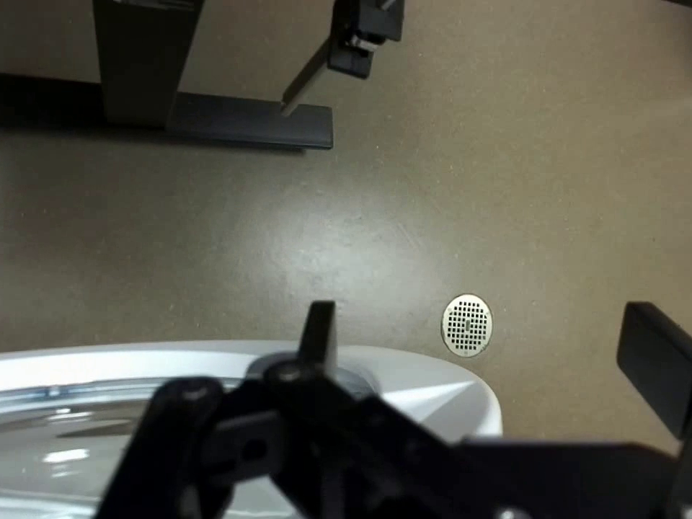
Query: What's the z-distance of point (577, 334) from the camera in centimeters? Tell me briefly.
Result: 126.4 centimeters.
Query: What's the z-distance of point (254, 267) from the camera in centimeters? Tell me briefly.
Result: 96.9 centimeters.
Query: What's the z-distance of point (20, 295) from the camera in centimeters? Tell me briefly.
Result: 84.0 centimeters.
